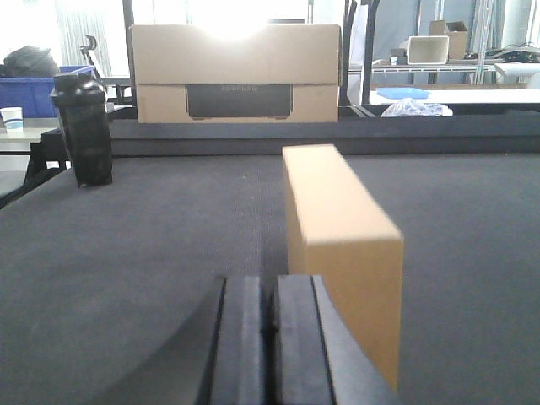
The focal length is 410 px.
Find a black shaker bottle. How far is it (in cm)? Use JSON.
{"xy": [84, 126], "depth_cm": 72.8}
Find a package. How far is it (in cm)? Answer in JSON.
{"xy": [337, 210], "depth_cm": 26.4}
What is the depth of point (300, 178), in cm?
33.5
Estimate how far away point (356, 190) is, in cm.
29.9
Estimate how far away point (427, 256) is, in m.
0.520
